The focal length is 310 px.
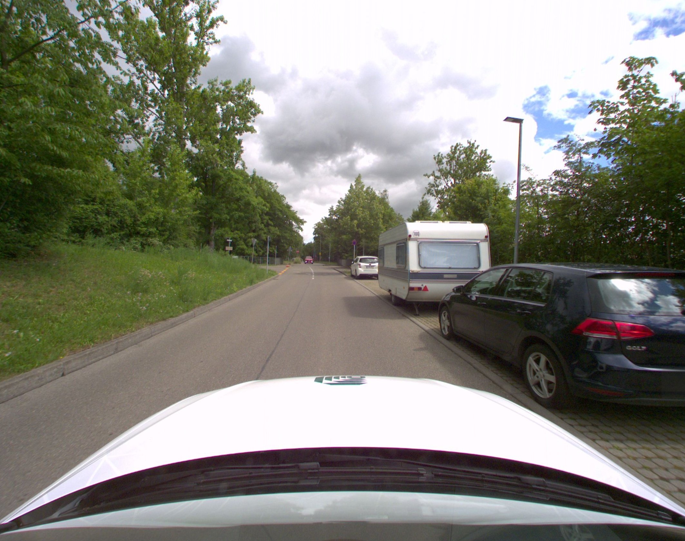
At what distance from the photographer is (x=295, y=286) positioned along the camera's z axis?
54.6 ft

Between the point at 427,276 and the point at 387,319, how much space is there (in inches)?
58.0

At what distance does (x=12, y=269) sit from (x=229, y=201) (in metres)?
21.6

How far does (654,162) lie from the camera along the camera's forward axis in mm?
6034

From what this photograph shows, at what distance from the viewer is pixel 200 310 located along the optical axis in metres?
8.59

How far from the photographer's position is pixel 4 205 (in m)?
6.25

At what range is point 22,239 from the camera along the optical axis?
6.61 meters

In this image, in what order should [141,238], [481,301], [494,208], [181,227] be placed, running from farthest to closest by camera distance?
[181,227]
[141,238]
[494,208]
[481,301]

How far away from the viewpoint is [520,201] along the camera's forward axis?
10492 millimetres

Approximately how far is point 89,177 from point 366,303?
26.0ft

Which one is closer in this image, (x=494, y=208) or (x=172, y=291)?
(x=172, y=291)

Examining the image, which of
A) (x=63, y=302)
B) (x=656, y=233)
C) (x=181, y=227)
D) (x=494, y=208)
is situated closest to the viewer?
(x=63, y=302)

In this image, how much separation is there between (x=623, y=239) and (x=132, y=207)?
747 inches

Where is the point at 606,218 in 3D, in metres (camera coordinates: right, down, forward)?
(6.27, -1.23, 7.56)

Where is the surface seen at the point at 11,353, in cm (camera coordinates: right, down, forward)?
(-419, 103, 389)

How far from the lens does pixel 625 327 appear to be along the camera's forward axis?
2.80 metres

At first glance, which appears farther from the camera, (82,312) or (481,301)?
(82,312)

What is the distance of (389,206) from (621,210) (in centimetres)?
4373

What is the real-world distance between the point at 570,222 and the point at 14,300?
41.5 feet

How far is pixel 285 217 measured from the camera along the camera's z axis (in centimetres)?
5558

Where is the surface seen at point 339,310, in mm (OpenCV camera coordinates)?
(-118, 1163, 9235)

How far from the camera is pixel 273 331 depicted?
6625 millimetres

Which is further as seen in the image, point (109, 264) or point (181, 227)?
point (181, 227)
